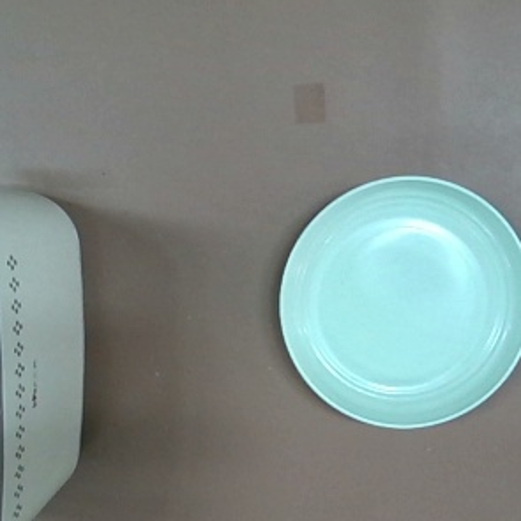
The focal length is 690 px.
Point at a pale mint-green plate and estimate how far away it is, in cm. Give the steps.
Location: (407, 297)
Endpoints: (407, 177), (407, 428)
Size in pixels = 428 - 177 = 251 px
Real size ≈ 19.9 cm
Distance = focal length · real size / size in pixels = 690 · 19.9 / 251 = 54.7 cm
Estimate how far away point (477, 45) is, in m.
0.526
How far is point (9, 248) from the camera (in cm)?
40.6
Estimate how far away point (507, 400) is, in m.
0.570
